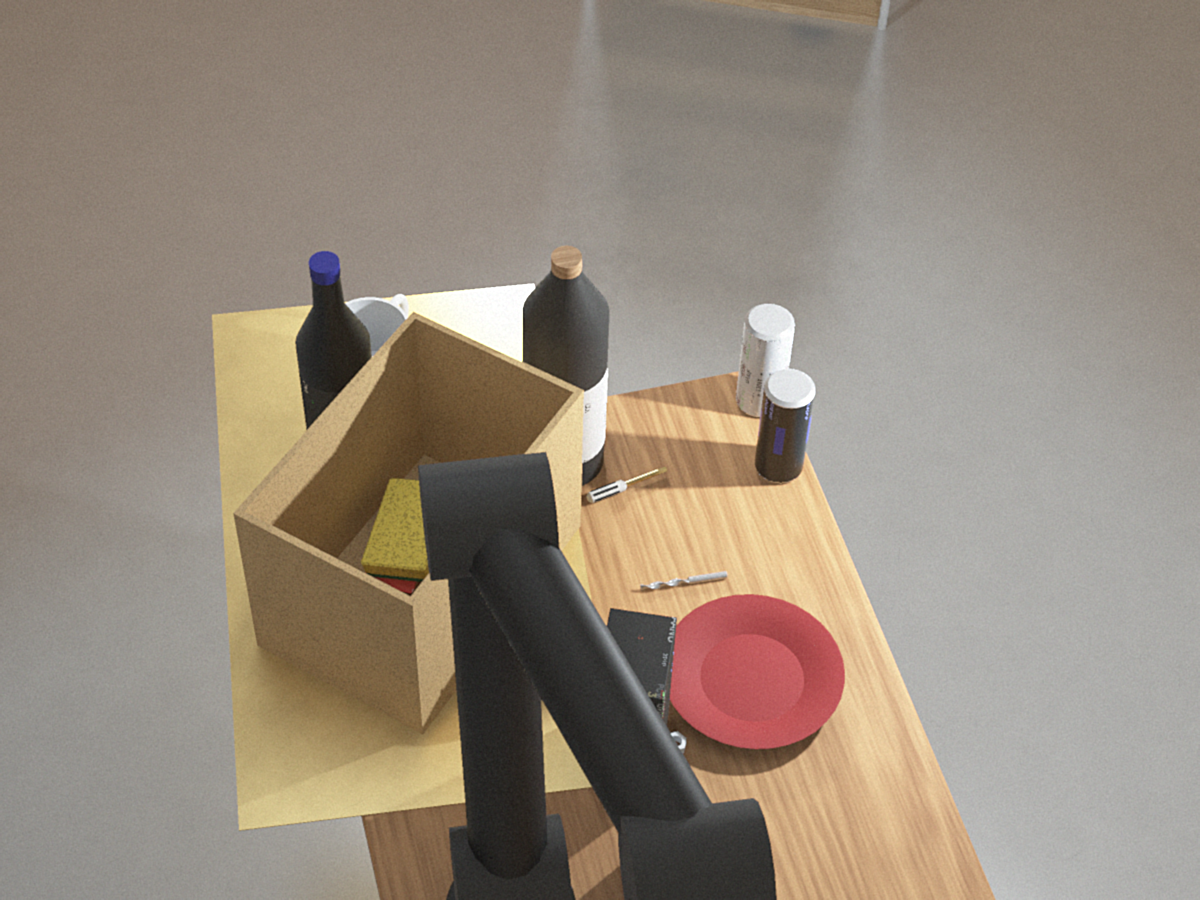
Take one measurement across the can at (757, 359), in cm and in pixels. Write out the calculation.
True span ≈ 5.1 cm
Endpoints: (740, 357), (788, 363)
Span in pixels = sqrt((788 - 740)^2 + (363 - 357)^2) = 48 px
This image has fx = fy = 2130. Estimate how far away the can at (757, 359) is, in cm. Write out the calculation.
Distance from the camera = focal length * true span / span in pixels = 2130 * 5.1 / 48 = 226.3 cm
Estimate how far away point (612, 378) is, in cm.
326.3
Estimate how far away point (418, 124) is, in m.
3.61
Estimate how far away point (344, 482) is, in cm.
214.9
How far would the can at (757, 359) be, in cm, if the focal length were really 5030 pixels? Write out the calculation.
Distance from the camera = focal length * true span / span in pixels = 5030 * 5.1 / 48 = 534.4 cm
